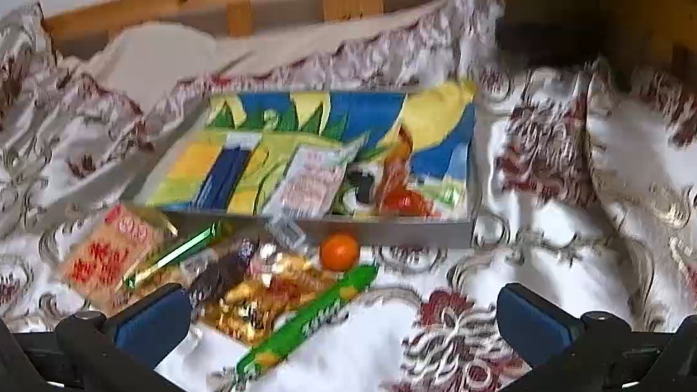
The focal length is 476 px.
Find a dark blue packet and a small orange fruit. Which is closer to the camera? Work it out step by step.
Dark blue packet: at (223, 173), depth ≈ 52.2 cm
Small orange fruit: at (339, 250), depth ≈ 39.1 cm
Compare the depths: 39.1 < 52.2
Closer to the camera: small orange fruit
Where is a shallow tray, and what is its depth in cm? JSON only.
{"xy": [402, 232], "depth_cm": 39.9}
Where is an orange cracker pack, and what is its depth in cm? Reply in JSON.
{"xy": [110, 256], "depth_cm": 39.7}
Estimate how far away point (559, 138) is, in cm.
45.8
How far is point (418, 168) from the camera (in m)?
0.505
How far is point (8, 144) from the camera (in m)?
0.623
